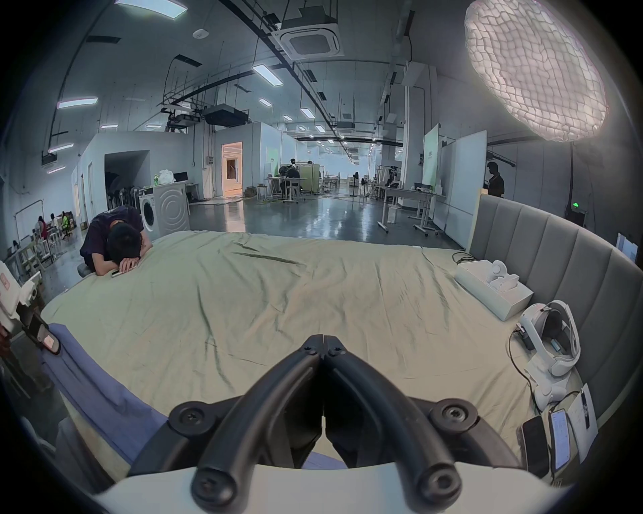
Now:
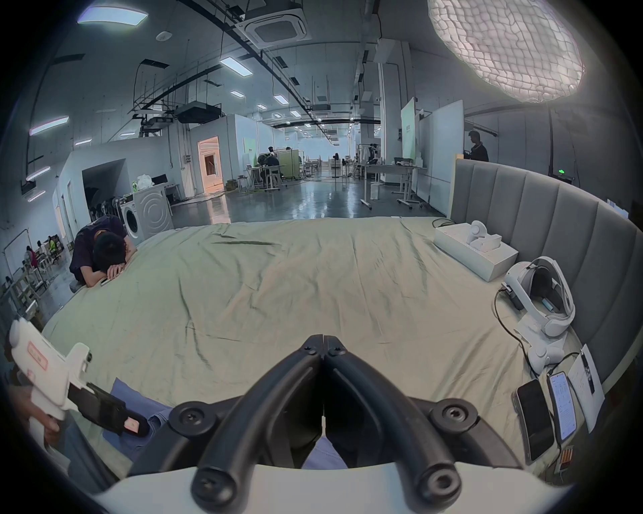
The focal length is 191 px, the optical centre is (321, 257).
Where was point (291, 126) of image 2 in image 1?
[314, 141]
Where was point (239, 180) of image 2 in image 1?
[259, 188]
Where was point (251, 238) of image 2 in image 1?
[274, 253]
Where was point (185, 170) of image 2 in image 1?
[206, 171]
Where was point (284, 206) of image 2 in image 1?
[300, 220]
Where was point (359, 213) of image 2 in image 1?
[373, 235]
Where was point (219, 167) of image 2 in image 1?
[240, 172]
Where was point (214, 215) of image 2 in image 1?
[230, 220]
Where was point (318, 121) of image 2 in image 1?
[341, 139]
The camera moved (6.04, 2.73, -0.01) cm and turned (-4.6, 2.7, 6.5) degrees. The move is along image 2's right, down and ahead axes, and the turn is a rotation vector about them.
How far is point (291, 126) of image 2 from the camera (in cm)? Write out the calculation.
In image 1: (314, 141)
Lens distortion: too large to triangulate
Depth ≈ 601.4 cm
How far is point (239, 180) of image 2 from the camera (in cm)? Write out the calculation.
In image 1: (259, 188)
Lens distortion: too large to triangulate
Depth ≈ 598.5 cm
